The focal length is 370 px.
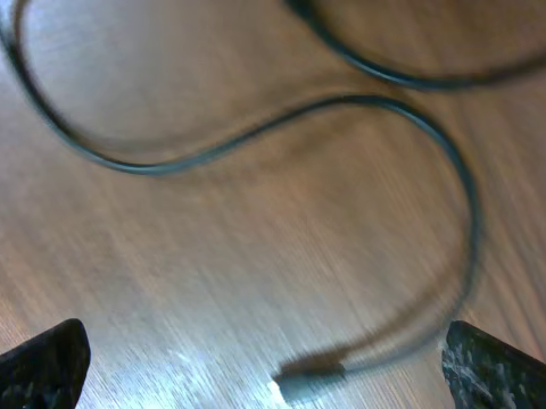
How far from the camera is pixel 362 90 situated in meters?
0.188

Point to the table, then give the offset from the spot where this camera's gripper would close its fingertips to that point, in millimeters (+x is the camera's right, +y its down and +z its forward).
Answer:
[191, 261], offset (-46, -1, 120)

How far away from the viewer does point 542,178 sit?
185 millimetres

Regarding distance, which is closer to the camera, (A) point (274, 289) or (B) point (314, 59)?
(B) point (314, 59)

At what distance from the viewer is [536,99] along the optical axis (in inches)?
7.05

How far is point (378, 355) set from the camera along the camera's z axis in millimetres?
211

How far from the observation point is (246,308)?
0.708 feet

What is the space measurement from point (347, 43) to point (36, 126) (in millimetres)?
182

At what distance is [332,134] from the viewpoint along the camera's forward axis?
0.193 m

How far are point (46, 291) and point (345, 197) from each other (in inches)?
7.69

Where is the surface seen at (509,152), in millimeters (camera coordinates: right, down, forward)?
(118, -26, 184)

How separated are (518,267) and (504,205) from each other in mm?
34

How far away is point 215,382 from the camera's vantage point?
0.744ft

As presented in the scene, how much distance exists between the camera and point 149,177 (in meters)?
0.210

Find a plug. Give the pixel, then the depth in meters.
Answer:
[309,385], 0.219 meters

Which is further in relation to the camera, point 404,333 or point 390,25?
point 404,333

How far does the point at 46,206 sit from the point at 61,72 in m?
0.080

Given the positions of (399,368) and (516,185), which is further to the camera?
(399,368)

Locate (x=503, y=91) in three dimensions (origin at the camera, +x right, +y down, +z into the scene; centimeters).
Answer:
(11.2, -5.5, 18.0)
